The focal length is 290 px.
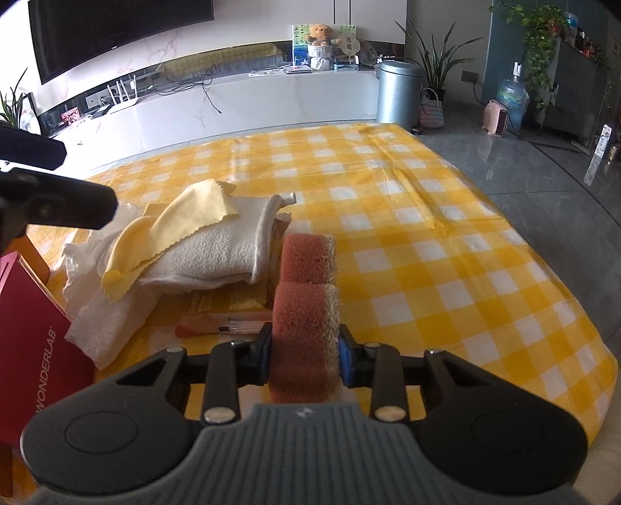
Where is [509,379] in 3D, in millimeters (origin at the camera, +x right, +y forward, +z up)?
(157, 169, -91)

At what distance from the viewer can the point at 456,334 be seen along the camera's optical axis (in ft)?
0.663

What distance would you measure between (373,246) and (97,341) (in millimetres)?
251

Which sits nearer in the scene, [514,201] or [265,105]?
[514,201]

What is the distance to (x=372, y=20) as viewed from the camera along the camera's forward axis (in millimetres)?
1298

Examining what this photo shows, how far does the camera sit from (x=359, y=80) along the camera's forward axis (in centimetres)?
139.3

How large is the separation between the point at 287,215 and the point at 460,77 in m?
2.266

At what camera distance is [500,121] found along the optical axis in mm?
1463

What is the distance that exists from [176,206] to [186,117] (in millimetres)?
1463

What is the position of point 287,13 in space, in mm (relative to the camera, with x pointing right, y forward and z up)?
(-101, 1214, 1417)

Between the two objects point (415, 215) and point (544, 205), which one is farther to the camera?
point (544, 205)

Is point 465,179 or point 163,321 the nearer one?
point 163,321

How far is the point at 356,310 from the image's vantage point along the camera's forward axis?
0.223 m

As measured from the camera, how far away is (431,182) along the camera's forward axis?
346mm

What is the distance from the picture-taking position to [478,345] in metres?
0.193

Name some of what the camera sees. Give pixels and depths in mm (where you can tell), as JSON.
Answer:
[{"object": "checked cloth", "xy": [427, 241], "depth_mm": 273}, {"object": "flat packet", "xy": [229, 310], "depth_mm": 195}, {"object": "red box", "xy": [35, 330]}, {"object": "towel", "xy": [217, 253], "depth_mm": 179}, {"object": "sponge", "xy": [305, 310], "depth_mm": 120}]

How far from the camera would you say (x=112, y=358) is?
0.183m

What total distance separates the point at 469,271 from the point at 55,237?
52.2 centimetres
